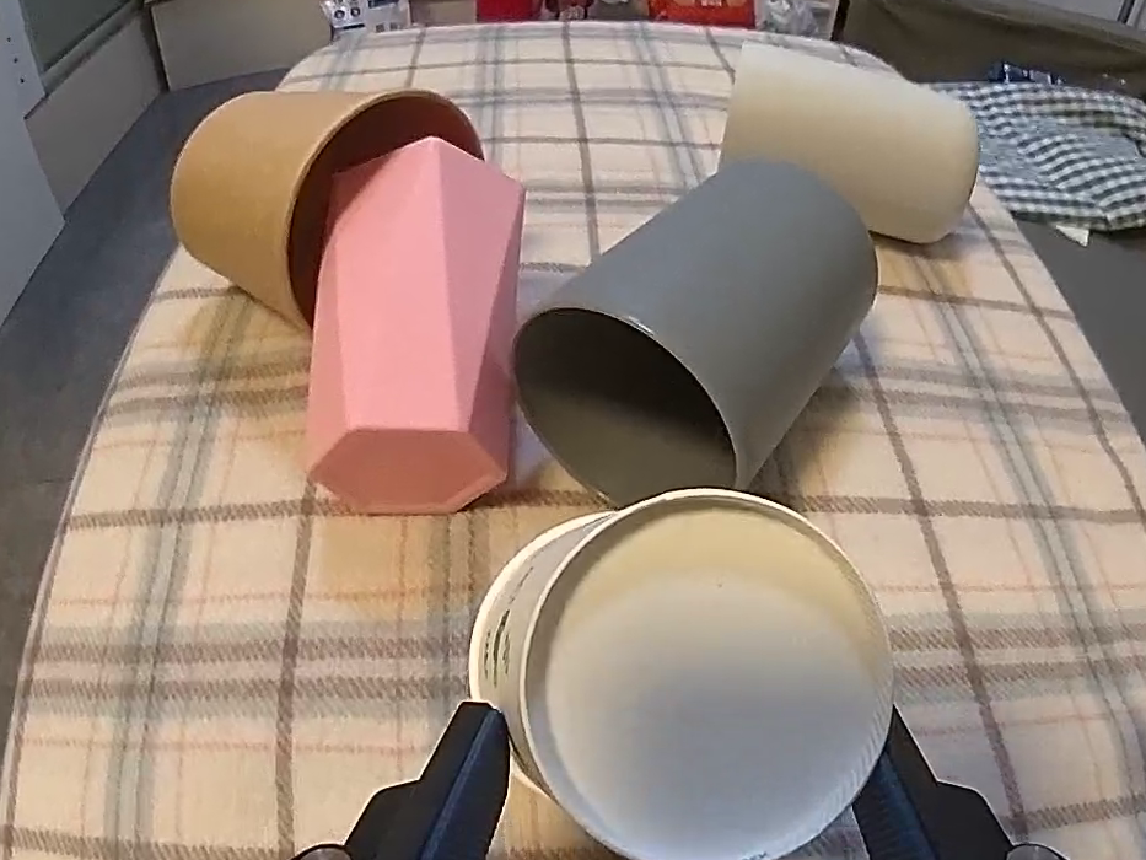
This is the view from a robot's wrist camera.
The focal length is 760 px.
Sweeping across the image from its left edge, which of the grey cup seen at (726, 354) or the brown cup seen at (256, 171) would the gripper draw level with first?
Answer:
the brown cup
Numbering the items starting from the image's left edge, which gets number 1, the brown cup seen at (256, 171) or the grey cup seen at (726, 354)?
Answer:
the brown cup
